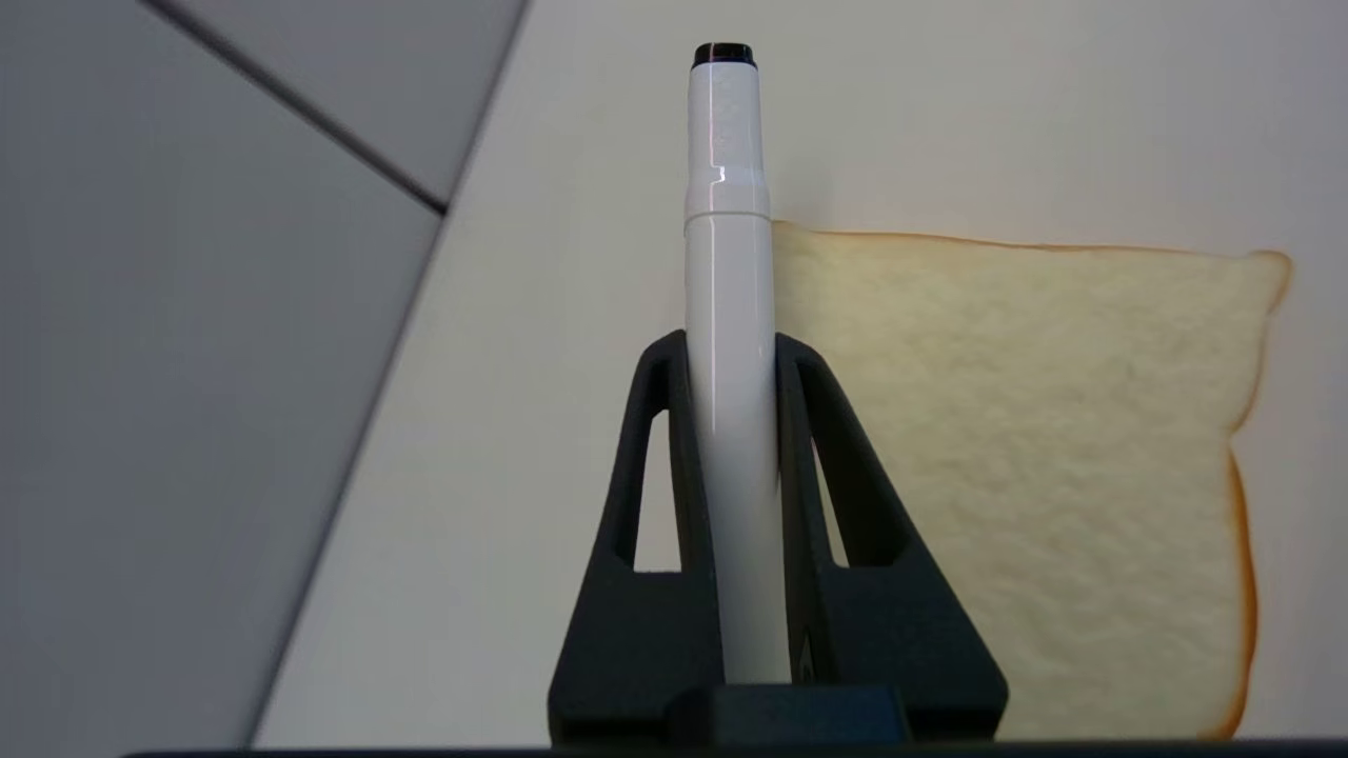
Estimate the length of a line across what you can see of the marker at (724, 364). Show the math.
True span ≈ 1.5 cm
Edge pixels: (689, 366), (774, 362)
Span in pixels = sqrt((774 - 689)^2 + (366 - 362)^2) = 85 px
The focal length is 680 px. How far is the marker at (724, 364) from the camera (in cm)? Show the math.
Depth = focal length * true span / span in pixels = 680 * 1.5 / 85 = 12.0 cm
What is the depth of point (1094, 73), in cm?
17.6
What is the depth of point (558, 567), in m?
0.197
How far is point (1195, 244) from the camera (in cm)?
15.8
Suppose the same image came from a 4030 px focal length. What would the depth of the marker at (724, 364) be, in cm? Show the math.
Depth = focal length * true span / span in pixels = 4030 * 1.5 / 85 = 71.1 cm
